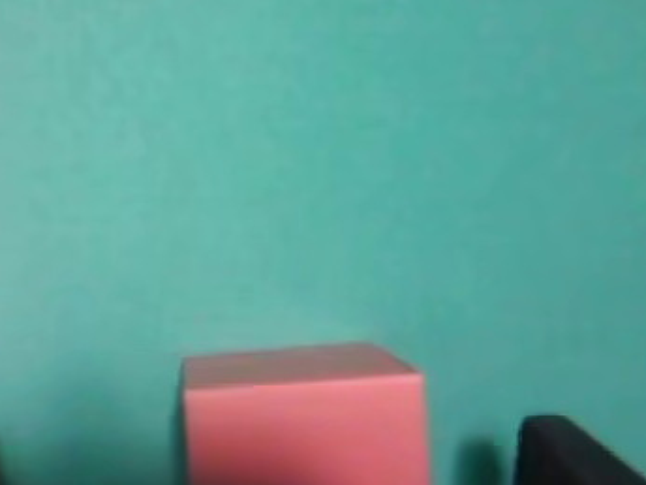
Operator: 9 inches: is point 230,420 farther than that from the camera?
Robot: No
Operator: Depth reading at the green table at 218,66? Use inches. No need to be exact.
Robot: The camera is separated from the green table at 218,66 by 6 inches.
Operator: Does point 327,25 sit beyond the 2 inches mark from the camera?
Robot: Yes
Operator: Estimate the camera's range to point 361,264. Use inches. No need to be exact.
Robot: From where the picture was taken, point 361,264 is about 6 inches away.
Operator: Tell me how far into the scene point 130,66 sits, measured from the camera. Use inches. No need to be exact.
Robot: In camera coordinates, point 130,66 has a depth of 6 inches.
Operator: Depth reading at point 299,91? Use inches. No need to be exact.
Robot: The camera sees point 299,91 at a depth of 6 inches.
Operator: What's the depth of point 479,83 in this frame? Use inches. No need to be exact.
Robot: In this image, the depth of point 479,83 is roughly 6 inches.
